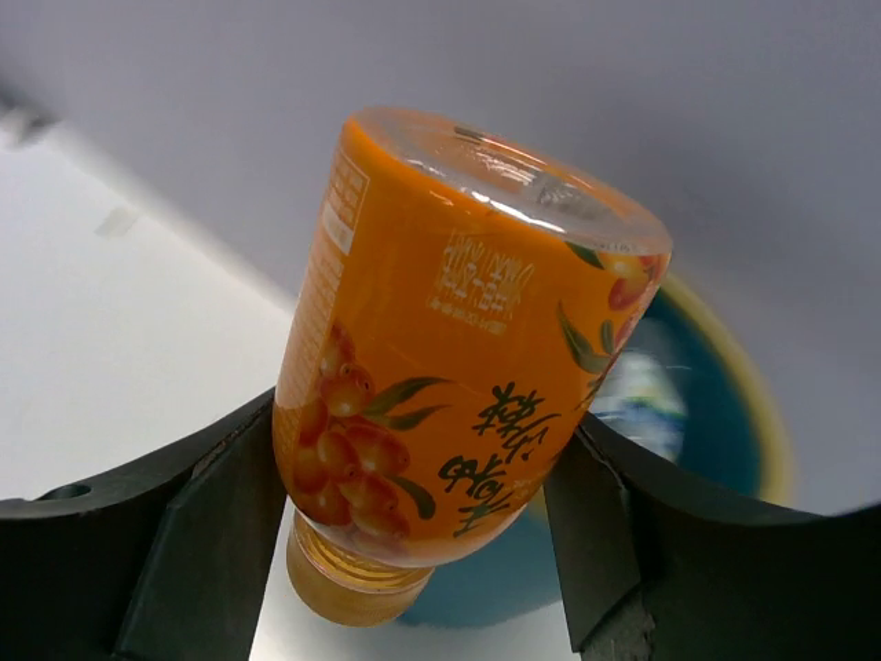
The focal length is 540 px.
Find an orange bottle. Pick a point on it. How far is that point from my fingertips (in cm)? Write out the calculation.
Where the fingertips would meet: pixel (418, 398), depth ≈ 14.9 cm
Orange bottle: pixel (482, 281), depth ≈ 8.0 cm
Forward = object depth - fingertip depth = 8.0 - 14.9 = -6.9 cm
Right of the fingertips ≈ 1.2 cm
Down from the fingertips ≈ -2.5 cm
Straight-line distance = √(forward² + right² + down²) = √((-6.9)² + 1.2² + (-2.5)²) = 7.4 cm
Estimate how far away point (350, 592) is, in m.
0.132
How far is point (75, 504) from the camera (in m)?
0.069
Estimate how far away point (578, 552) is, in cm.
9.9
